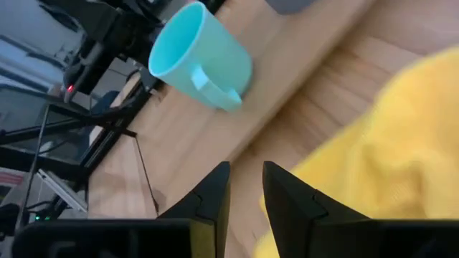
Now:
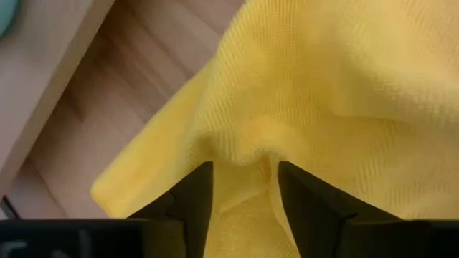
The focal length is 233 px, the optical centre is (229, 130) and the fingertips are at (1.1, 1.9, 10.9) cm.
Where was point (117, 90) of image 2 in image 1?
[285, 136]
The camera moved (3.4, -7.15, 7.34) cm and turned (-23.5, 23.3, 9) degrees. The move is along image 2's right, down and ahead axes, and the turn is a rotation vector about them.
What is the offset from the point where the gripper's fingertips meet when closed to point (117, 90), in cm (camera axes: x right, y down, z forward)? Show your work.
Same point in image 1: (285, 136)
Lens distortion: small
Corrected for the turn = (285, 136) rotated by (23.5, -23.3, -9) degrees = (181, 33)
Shift in x = 181 - 117 = 64 px
Pixels from centre = 181 - 229 = -48 px
Depth = (focal length * move right - pixels from centre * move ahead) / shift = (233 * 3.4 - (-48) * 7.34) / 64 = (792.2 - (-352.32)) / 64 = 1144.52 / 64 = 17.9 cm
Right of the camera = (x - centre x) * depth / focal length = (117 - 229) * 17.9 / 233 = -8.6 cm
Down from the camera = (y - centre y) * depth / focal length = (90 - 130) * 17.9 / 233 = -3.1 cm
Offset = (right, down, depth) - fingertips = (-8.6, -3.1, 17.9) - (1.1, 1.9, 10.9) = (-9.7, -5.0, 7.0) cm
Would the fingertips close on that exact spot? no
